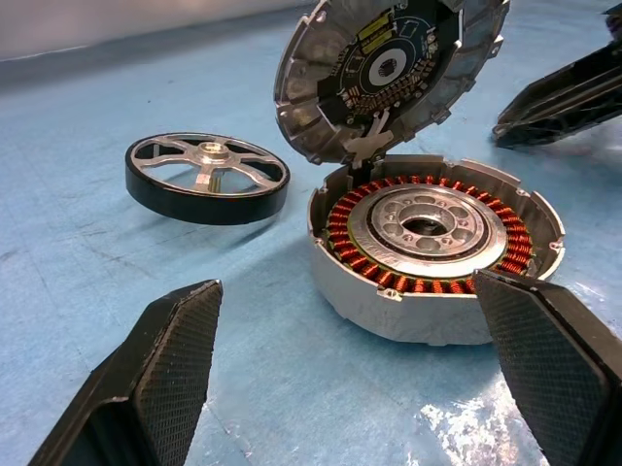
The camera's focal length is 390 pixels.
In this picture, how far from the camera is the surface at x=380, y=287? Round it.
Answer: Approximately 5 in.
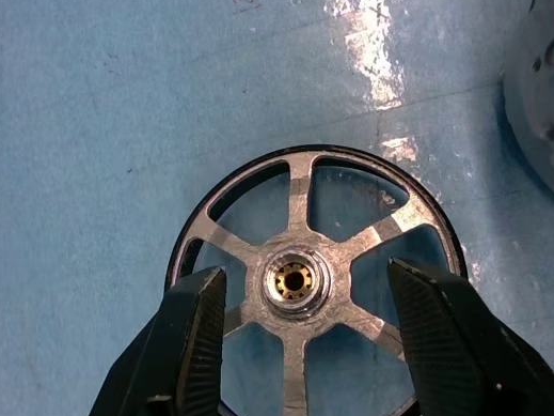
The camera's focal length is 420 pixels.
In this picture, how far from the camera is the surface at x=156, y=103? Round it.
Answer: Approximately 6 in.
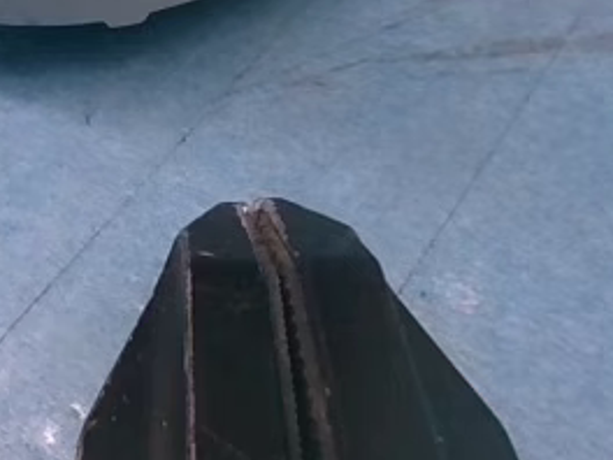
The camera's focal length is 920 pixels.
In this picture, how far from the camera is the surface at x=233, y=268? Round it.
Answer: Approximately 3 in.
